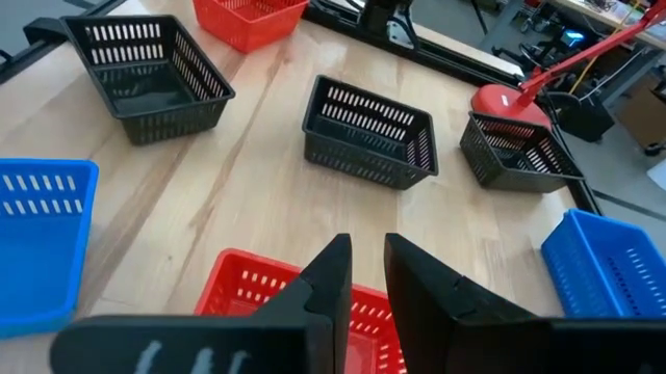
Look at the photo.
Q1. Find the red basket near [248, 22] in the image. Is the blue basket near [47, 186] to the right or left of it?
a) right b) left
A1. b

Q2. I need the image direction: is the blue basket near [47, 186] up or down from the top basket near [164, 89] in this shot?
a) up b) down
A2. b

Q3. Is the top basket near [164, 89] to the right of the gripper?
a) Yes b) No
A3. b

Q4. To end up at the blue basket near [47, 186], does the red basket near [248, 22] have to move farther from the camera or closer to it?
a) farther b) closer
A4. b

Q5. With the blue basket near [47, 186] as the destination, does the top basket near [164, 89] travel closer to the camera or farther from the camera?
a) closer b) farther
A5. a

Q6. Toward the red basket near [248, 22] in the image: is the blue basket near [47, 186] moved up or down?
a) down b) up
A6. b

